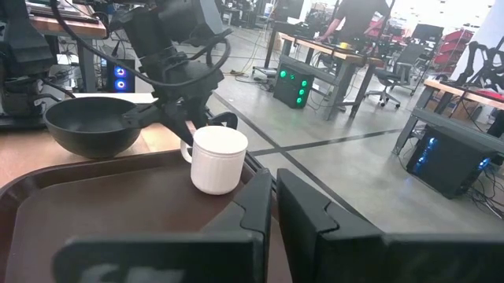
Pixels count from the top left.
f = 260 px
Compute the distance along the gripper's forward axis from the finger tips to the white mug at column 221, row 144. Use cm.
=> 27.0
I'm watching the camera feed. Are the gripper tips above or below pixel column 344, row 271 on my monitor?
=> above
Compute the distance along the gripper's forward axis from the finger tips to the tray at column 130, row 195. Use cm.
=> 23.3
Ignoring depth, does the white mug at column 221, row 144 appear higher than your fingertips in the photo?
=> yes
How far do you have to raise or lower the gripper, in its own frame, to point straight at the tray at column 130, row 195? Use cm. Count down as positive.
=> 15.6
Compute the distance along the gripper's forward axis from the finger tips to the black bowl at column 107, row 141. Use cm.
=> 27.9
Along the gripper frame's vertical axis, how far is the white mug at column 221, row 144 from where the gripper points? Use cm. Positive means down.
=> 8.8
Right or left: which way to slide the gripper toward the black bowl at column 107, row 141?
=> left
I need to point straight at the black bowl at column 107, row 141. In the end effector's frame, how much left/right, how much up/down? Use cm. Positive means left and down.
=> [23.7, 8.6]
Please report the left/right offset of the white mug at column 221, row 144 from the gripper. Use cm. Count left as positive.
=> 5.5
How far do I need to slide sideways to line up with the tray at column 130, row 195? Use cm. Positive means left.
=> 19.1
